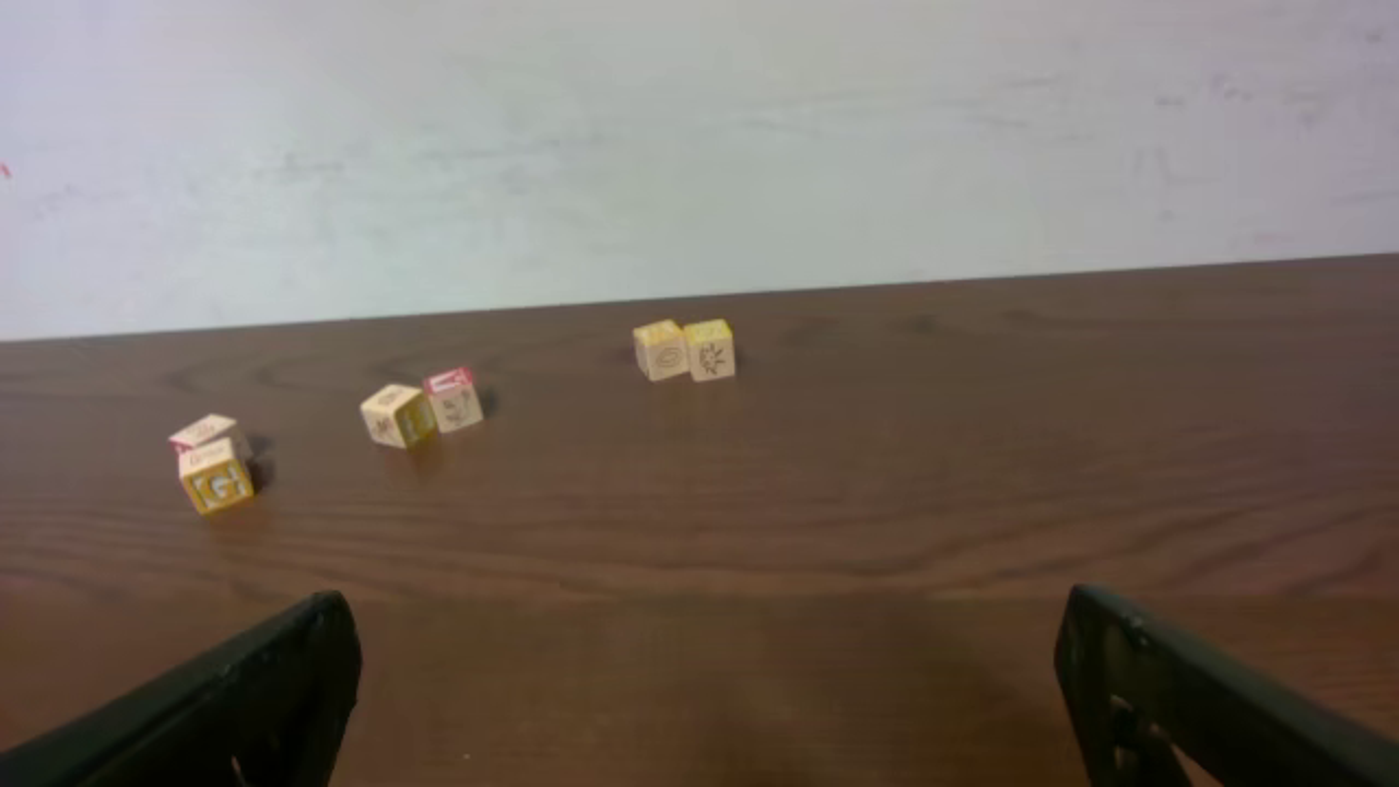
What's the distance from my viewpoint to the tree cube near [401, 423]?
45 cm
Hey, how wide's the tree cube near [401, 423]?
4 cm
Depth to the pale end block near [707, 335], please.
48 cm
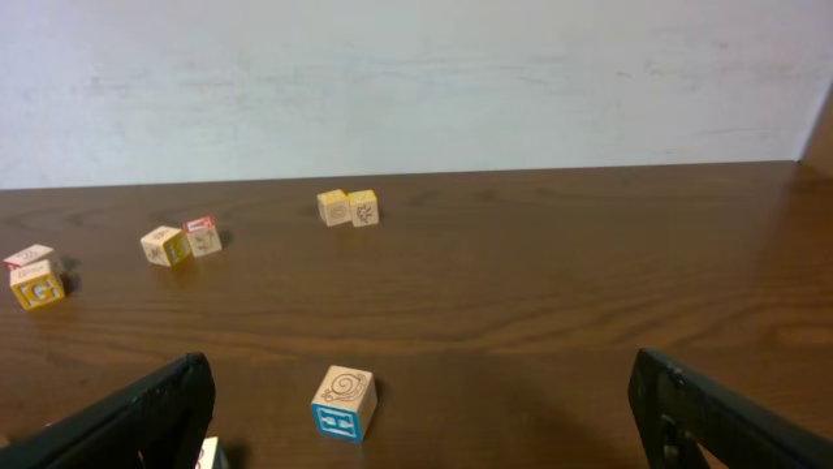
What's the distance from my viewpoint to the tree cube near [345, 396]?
26 cm
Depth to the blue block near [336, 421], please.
26 cm
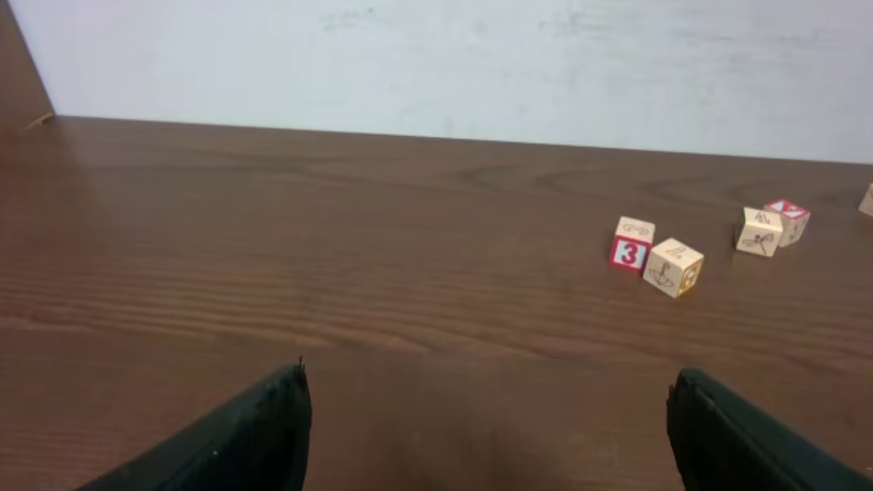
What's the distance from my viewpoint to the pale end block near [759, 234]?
42 cm
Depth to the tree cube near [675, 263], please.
37 cm
